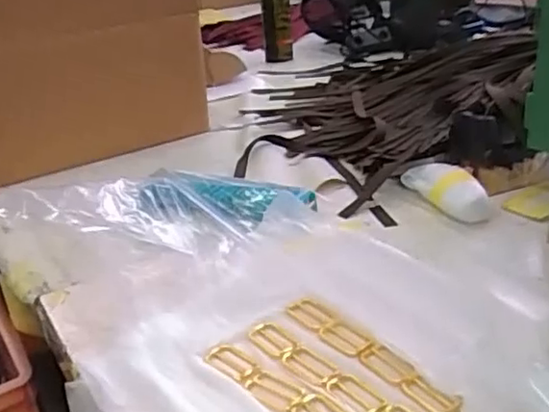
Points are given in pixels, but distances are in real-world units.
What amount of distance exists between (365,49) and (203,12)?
0.905 m

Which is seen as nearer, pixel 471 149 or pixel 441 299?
pixel 441 299

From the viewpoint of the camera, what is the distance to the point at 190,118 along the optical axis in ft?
3.724

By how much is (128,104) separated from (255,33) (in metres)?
0.667

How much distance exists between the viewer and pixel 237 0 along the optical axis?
216.6cm

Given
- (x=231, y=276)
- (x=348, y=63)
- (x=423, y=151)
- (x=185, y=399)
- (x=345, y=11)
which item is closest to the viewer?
(x=185, y=399)

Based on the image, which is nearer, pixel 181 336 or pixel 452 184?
pixel 181 336

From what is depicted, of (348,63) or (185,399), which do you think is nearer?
(185,399)

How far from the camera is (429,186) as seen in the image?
763 millimetres

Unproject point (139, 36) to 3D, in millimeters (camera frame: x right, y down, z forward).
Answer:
(-216, -273, 1013)

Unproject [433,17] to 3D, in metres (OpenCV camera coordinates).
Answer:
(0.344, -0.408, 1.401)

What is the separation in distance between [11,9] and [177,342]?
0.628m

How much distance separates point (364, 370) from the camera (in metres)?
0.512

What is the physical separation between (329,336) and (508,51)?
26.49 inches

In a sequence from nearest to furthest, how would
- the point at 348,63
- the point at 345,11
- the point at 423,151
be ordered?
the point at 423,151 < the point at 348,63 < the point at 345,11

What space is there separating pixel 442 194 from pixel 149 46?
1.826 ft

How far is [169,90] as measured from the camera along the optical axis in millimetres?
1115

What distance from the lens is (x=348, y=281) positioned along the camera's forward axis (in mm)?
592

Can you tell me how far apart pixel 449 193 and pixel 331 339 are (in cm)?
26.6

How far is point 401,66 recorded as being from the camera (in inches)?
48.31

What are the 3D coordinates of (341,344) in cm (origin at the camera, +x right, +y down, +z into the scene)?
(5.7, 11.7, 54.1)

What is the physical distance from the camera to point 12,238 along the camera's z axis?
30.13 inches

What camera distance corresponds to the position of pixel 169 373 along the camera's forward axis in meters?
0.498
